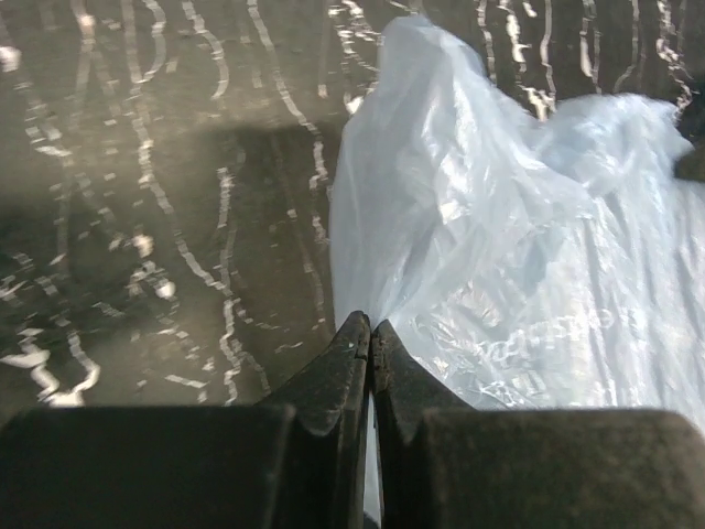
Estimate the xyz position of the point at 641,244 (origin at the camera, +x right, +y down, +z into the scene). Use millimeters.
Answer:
(146, -10, 231)

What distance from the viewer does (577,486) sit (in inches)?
1.16

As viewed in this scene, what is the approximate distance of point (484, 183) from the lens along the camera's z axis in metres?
0.180

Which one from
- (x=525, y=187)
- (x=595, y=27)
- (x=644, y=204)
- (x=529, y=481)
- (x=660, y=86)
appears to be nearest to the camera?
(x=529, y=481)

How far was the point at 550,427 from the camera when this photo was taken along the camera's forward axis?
0.032 metres

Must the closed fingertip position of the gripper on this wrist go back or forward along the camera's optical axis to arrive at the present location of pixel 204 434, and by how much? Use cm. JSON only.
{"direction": "back", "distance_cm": 11.6}

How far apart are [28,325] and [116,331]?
31 millimetres

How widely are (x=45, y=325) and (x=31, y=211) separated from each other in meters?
0.046

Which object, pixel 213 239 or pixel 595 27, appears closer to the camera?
pixel 213 239

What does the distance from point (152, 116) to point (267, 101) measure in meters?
0.052

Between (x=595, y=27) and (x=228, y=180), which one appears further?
(x=595, y=27)

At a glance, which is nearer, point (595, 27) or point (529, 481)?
point (529, 481)

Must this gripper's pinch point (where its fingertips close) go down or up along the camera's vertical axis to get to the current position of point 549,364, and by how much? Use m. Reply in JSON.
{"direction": "down", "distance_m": 0.023}

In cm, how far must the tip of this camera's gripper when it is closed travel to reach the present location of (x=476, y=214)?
6.3

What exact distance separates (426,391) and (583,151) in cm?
18.3

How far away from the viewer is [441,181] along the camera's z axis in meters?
0.167

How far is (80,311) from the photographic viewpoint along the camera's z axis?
0.662ft

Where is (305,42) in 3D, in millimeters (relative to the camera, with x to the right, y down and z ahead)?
(-22, -108, 233)

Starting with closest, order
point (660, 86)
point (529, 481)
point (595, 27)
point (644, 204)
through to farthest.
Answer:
point (529, 481) → point (644, 204) → point (595, 27) → point (660, 86)

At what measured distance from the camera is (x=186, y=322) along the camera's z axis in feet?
0.732

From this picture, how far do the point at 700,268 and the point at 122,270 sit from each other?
29.6 centimetres

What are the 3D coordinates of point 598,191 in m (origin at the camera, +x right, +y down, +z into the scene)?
(0.117, -0.035, 0.219)

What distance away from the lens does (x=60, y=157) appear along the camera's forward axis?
192 mm

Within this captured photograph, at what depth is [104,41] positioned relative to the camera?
194 mm

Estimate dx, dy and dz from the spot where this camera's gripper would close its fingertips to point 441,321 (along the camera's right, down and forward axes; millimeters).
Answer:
(27, 1, 22)

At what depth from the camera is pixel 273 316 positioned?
24.3 centimetres
